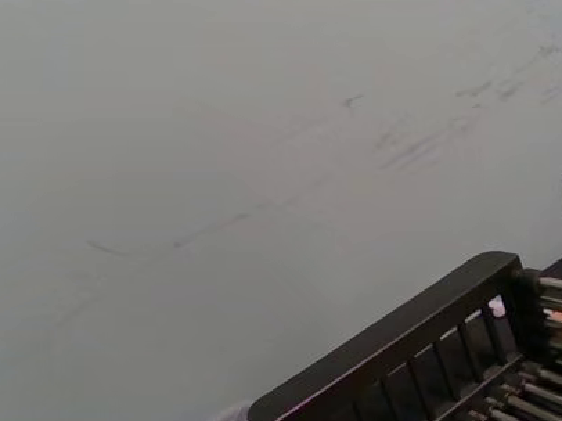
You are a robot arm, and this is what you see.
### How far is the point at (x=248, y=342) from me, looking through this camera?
roughly 0.492 m

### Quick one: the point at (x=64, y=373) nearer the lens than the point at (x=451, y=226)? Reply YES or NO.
YES

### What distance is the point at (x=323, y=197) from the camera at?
roughly 0.490 m

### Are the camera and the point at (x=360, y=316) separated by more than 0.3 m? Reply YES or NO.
YES

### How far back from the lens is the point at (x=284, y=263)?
roughly 0.488 m

